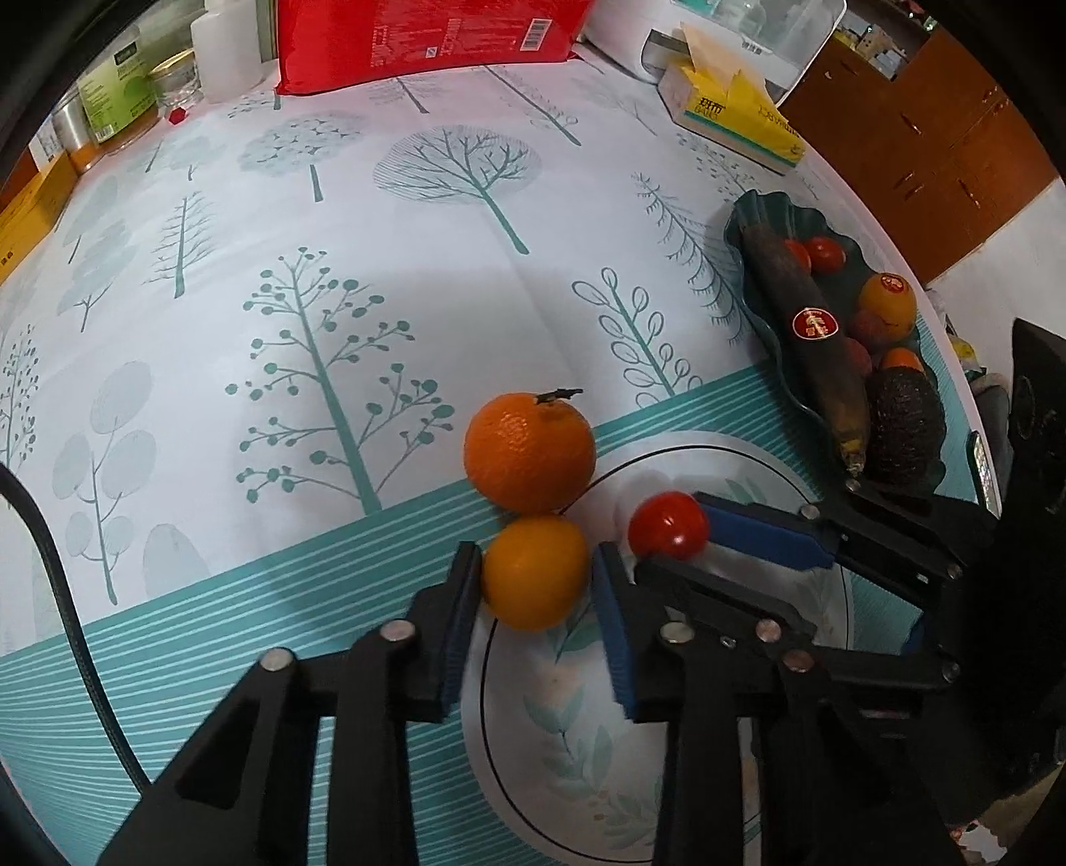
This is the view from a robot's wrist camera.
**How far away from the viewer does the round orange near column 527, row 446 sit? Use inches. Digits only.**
4.2

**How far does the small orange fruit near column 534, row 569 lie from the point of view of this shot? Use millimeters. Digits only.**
105

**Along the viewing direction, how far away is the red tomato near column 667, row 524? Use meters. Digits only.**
0.121

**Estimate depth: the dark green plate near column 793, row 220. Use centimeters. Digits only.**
22.0

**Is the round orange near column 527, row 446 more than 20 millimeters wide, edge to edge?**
yes

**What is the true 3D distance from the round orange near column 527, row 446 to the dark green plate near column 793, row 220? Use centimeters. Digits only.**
28.1

